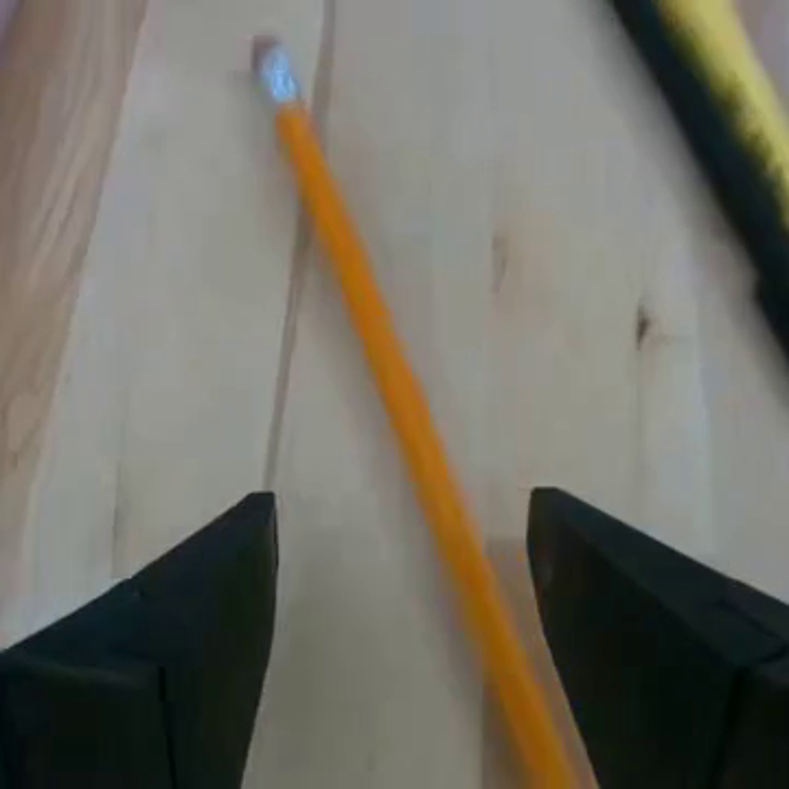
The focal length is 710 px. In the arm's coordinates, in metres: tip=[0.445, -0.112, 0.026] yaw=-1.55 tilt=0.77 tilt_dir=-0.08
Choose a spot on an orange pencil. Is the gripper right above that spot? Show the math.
Orange pencil: pixel (437, 489)
Where the gripper would land: (387, 562)
Error right in the picture ≈ 0.009 m
Error up in the picture ≈ 0.014 m
Picture right, in the arm's axes = (cos(yaw), sin(yaw)) = (cos(-1.55), sin(-1.55)) = (0.021, -1.000)
Picture up, in the arm's axes = (-sin(yaw), cos(yaw)) = (1.000, 0.021)
Move = error right * picture right + error up * picture up = 0.009 * (0.021, -1.000) + 0.014 * (1.000, 0.021) = (0.014, -0.009) m
Goal = tip + move = (0.445, -0.112) + (0.014, -0.009) = (0.459, -0.121) m
Distance to move = sqrt(0.014^2 + (-0.009)^2) = 0.017 m
Lined up (within 0.02 m)? 0.017 < 0.02, so yes
